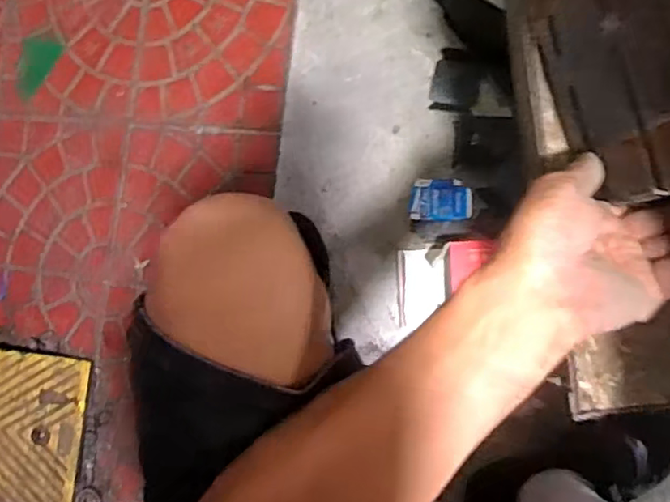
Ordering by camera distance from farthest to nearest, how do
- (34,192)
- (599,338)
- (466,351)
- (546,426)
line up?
(34,192)
(546,426)
(599,338)
(466,351)

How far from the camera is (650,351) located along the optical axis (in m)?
0.46

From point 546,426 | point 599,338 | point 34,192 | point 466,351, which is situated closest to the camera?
point 466,351

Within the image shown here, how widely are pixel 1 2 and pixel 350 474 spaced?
103.1 cm

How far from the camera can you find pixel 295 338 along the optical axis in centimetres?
36.2

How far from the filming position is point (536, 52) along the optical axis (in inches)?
19.20

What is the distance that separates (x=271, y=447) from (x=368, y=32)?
682mm

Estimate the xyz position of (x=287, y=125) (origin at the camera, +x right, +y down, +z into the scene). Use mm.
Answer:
(-71, -180, 877)

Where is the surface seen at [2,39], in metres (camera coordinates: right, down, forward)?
(-0.559, -0.357, 0.976)

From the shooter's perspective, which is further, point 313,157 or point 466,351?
point 313,157

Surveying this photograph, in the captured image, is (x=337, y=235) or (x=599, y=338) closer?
(x=599, y=338)

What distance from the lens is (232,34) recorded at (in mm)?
909

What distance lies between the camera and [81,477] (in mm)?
871

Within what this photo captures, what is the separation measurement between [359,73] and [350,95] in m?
0.04

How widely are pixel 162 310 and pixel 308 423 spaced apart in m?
0.11

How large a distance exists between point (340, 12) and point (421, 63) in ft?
0.46

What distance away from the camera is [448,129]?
2.815 feet

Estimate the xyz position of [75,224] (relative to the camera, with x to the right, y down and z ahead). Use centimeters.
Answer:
(-41.2, -4.2, 91.9)

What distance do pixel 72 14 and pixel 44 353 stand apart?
555 mm

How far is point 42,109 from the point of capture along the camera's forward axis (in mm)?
947

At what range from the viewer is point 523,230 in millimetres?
374

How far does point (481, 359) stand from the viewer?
1.172 feet
